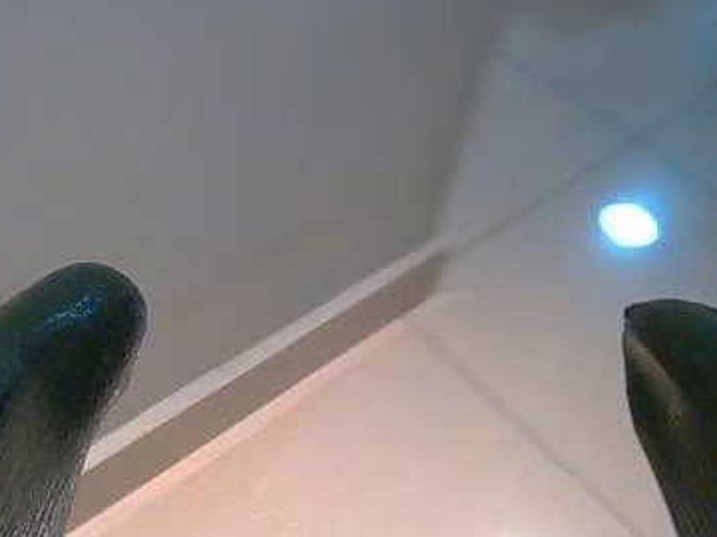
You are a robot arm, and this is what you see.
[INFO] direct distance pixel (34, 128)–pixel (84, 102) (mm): 33
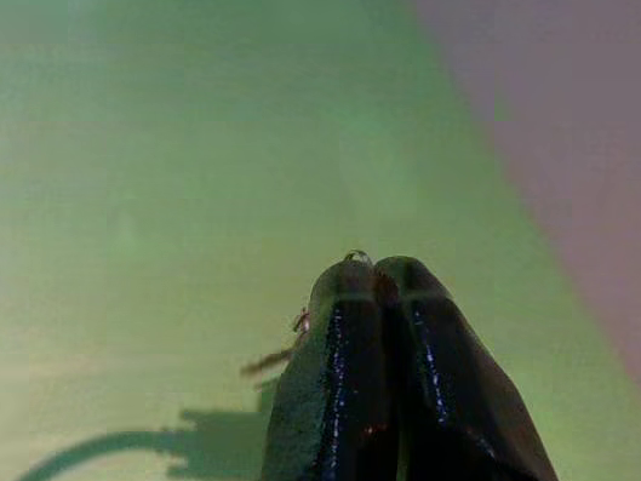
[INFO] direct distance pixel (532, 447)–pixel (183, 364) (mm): 123
